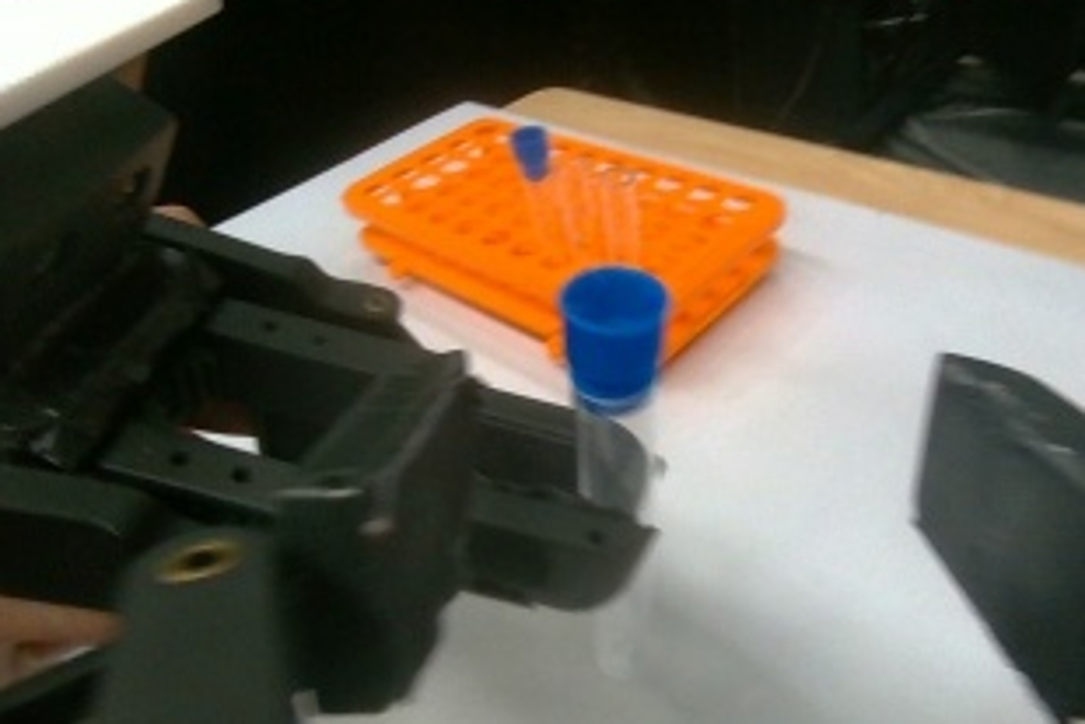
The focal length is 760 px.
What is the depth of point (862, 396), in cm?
34.1
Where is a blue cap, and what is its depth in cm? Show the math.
Location: (614, 299)
Edge pixels: (614, 267), (614, 410)
Span in pixels = 410 − 267 = 143 px
Physical span ≈ 2.2 cm
Depth = focal length × physical span ÷ span in pixels = 760 × 2.2 ÷ 143 = 11.7 cm
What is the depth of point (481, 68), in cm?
147.1
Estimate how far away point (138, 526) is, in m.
0.110
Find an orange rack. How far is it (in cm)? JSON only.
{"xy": [460, 232], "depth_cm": 40.7}
